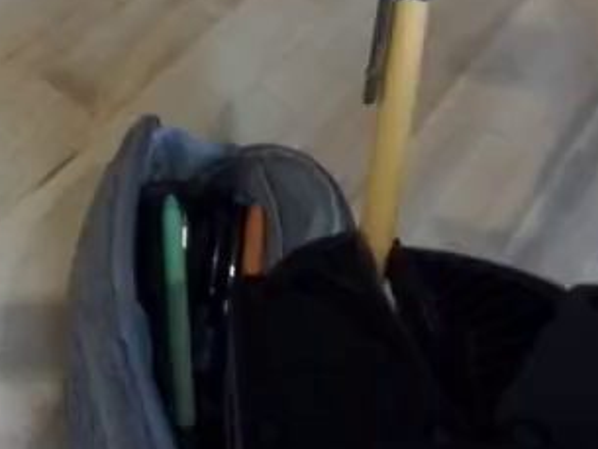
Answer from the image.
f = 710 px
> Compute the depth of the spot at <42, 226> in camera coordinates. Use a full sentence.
The spot at <42, 226> appears at a camera distance of 0.362 metres.
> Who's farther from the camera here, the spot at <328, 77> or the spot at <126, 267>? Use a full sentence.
From the camera's viewpoint, the farther of the spot at <328, 77> and the spot at <126, 267> is the spot at <328, 77>.
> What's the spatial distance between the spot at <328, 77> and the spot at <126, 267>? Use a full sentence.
From the spot at <328, 77> to the spot at <126, 267> it is 0.203 metres.
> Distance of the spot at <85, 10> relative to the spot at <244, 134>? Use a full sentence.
Going straight from the spot at <244, 134> to the spot at <85, 10> covers 0.117 metres.
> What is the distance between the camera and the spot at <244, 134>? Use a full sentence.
Measured from the camera, the spot at <244, 134> is 0.417 metres away.
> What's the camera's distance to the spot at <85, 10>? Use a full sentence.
The z-distance from the camera to the spot at <85, 10> is 0.399 metres.
